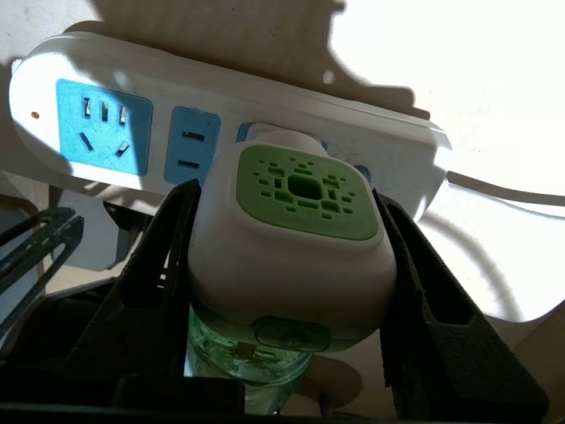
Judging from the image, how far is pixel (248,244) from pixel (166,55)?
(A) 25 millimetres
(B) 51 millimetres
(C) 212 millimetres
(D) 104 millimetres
D

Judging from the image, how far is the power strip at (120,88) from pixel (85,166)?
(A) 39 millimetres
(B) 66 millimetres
A

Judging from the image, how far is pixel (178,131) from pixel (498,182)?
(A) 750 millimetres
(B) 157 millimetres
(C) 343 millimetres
B

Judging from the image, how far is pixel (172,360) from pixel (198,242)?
26 millimetres

